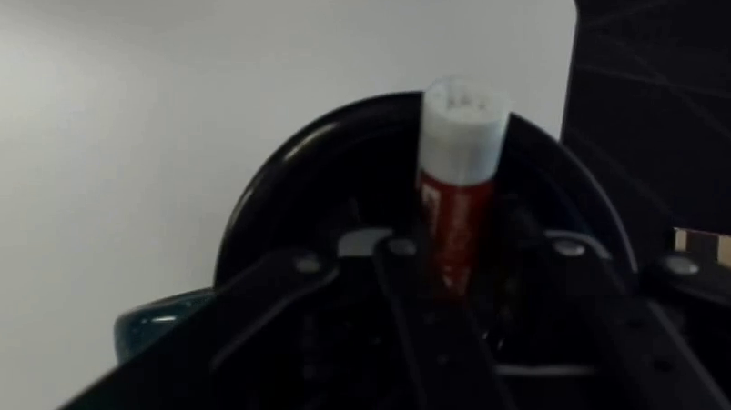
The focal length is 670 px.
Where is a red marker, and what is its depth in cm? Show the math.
Location: (466, 109)
Edges: (418, 179), (493, 192)
Apparent size = sqrt((493 - 418)^2 + (192 - 179)^2) = 76 px
True size ≈ 1.8 cm
Distance = focal length * true size / apparent size = 670 * 1.8 / 76 = 15.9 cm
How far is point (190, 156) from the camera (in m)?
0.253
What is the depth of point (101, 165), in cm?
25.1
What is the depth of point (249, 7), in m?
0.263
